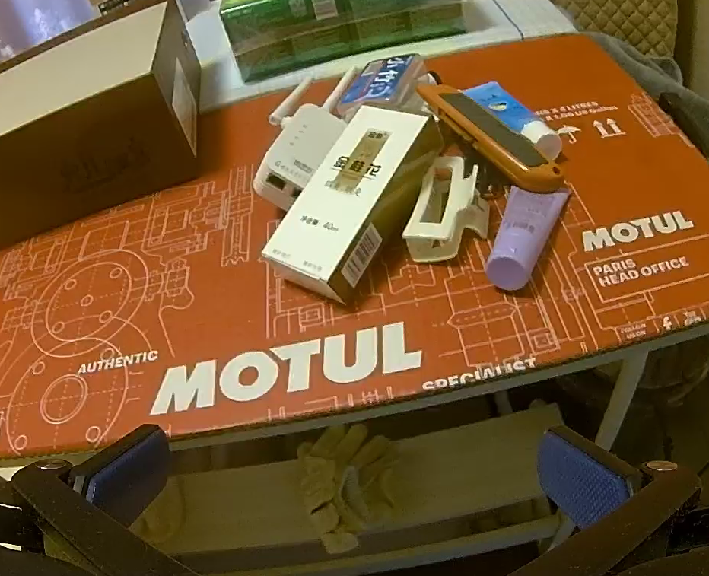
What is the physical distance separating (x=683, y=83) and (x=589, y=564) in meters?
1.313

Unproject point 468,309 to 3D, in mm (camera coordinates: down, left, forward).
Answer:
(13, -73, 357)

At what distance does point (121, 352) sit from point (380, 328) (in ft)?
0.625

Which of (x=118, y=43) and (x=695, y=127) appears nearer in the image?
(x=695, y=127)

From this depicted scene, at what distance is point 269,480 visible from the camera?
0.723 meters

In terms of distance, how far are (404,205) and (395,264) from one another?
0.042 metres

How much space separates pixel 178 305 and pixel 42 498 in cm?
34.9

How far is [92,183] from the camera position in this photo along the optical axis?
0.493 meters

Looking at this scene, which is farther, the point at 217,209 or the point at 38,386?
the point at 217,209

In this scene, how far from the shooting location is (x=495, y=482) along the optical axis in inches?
26.84

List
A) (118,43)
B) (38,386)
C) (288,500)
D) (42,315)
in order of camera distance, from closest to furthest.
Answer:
(38,386), (42,315), (118,43), (288,500)

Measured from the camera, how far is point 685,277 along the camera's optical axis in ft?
1.095

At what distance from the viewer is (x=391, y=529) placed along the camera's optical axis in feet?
2.176

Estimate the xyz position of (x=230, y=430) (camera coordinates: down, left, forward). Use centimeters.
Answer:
(8.7, 7.6, 33.6)

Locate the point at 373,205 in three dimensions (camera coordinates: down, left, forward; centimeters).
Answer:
(-5.3, -1.3, 36.5)

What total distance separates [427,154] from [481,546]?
1.930 feet

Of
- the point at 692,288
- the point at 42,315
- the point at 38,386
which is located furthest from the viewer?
the point at 42,315

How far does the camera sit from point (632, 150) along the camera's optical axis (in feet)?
1.388

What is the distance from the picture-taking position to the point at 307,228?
1.225 feet

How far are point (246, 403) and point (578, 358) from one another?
20.4 cm

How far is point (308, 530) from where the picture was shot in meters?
0.676

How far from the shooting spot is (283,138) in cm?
42.3
